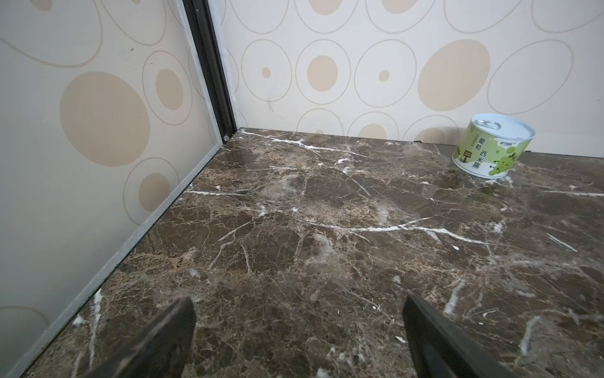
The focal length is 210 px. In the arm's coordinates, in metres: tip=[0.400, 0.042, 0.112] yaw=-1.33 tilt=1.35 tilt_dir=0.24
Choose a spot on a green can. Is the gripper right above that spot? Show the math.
Green can: at (498, 137)
Where the gripper would land: (301, 375)
Gap right in the image ~ 0.270 m
Gap up in the image ~ 0.218 m
Image right, in the arm's axes = (cos(yaw), sin(yaw)) = (cos(-1.33), sin(-1.33)) = (0.238, -0.971)
Image up, in the arm's axes = (-sin(yaw), cos(yaw)) = (0.971, 0.238)
Move = gap right * image right + gap up * image up = 0.270 * (0.238, -0.971) + 0.218 * (0.971, 0.238) = (0.276, -0.210) m
Target = tip + move = (0.400, 0.042) + (0.276, -0.210) = (0.676, -0.168) m
Distance to move = sqrt(0.276**2 + (-0.210)**2) = 0.347 m
Lined up (within 0.02 m)? 0.347 >= 0.02, so no
